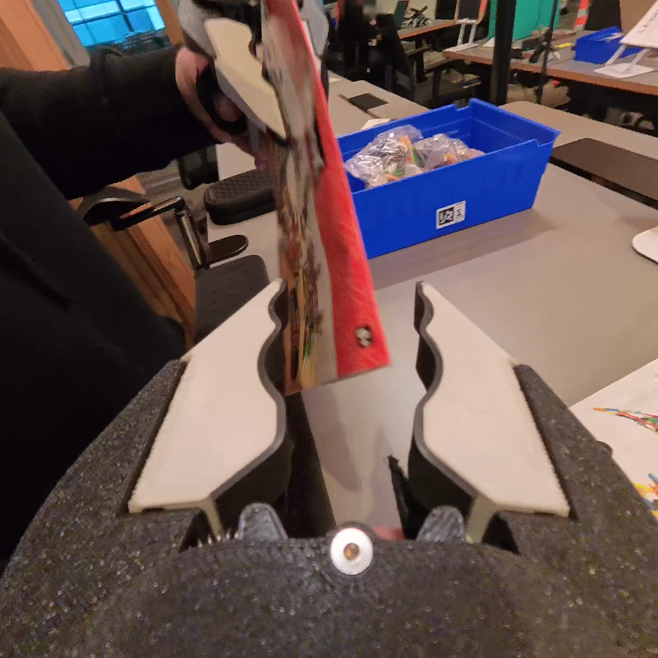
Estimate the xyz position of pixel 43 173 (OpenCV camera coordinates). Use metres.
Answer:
(-0.181, -0.101, 0.243)

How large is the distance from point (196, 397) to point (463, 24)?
366.8cm

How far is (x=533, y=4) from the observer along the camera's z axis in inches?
93.39

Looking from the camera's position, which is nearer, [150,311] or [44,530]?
[44,530]

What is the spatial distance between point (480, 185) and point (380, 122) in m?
0.953

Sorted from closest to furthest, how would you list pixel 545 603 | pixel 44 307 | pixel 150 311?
pixel 545 603 < pixel 44 307 < pixel 150 311

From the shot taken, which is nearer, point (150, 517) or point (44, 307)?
point (150, 517)

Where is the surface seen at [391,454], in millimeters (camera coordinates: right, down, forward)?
(53, 101, 290)

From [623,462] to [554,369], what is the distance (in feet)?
0.346

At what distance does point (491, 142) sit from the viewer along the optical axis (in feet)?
1.772

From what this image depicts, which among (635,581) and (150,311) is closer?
(635,581)

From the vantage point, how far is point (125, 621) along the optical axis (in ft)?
0.155

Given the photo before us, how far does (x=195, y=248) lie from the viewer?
2.050ft

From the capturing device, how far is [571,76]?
176.3 cm

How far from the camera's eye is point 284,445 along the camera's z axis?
74 millimetres

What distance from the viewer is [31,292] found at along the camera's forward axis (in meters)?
0.207

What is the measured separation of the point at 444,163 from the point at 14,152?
43.0 cm

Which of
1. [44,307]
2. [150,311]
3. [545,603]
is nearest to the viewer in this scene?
[545,603]

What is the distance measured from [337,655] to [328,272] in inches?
4.69

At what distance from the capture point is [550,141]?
41.4cm

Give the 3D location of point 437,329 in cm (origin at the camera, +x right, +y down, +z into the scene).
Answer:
(3.3, 0.0, 10.3)

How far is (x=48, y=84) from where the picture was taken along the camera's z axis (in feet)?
1.055
